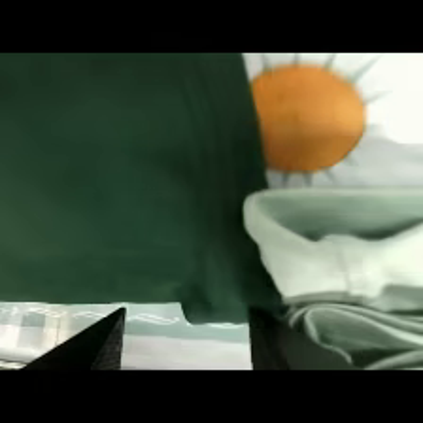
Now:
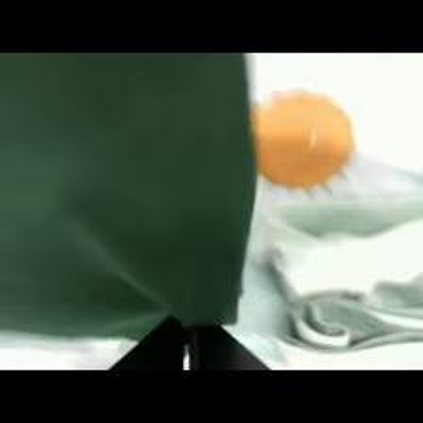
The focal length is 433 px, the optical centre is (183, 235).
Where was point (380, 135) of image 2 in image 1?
out of view
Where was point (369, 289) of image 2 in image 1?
[373, 285]
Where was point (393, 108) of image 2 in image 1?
out of view
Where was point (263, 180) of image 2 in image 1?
moved
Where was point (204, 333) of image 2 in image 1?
on the gripper
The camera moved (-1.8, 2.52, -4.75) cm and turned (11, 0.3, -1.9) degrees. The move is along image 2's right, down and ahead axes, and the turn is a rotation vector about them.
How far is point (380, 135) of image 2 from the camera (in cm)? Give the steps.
Same point in image 1: out of view, so can't triangulate
Depth by eye ≈ 16.9 cm
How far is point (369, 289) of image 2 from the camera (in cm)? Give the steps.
Same point in image 1: (373, 285)
Lens distortion: small
Without the rotation = (373, 285) rotated by (-11, -0.3, 1.9) degrees = (375, 379)
Parallax in y = 379 - 289 = 90 px
Pixels from centre = 379 - 235 = 144 px
Depth = (focal length · move down - pixels from centre · move ahead) / parallax = (433 · 2.52 - 144 · (-4.75)) / 90 = (1091.16 - (-684)) / 90 = 1775.16 / 90 = 19.7 cm
